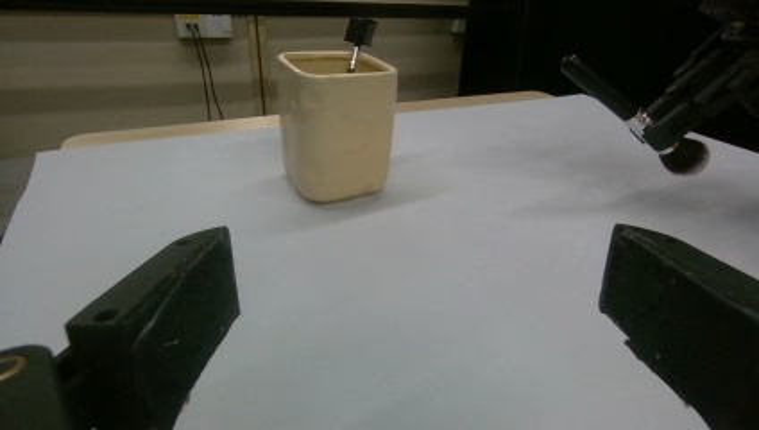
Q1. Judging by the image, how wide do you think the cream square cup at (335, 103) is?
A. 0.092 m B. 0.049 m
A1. A. 0.092 m

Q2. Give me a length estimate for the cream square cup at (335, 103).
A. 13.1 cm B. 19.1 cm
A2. A. 13.1 cm

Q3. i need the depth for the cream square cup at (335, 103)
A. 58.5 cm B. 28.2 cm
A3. B. 28.2 cm

